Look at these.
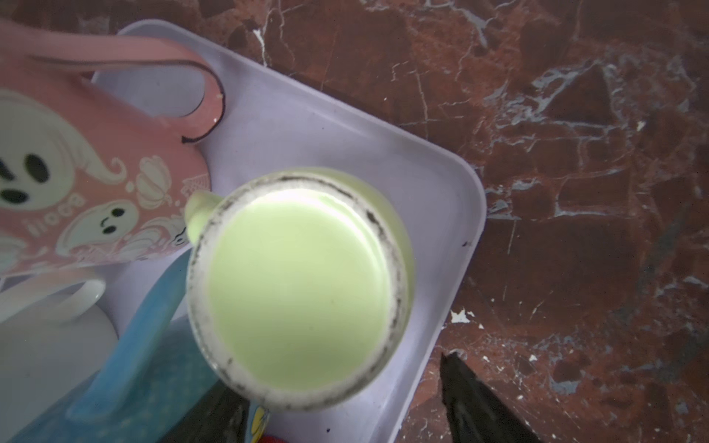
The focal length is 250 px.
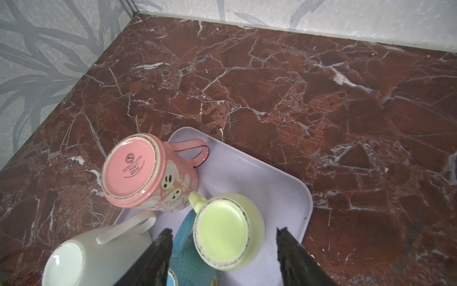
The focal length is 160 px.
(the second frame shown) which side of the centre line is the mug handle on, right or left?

left

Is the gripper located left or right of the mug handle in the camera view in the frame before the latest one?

right

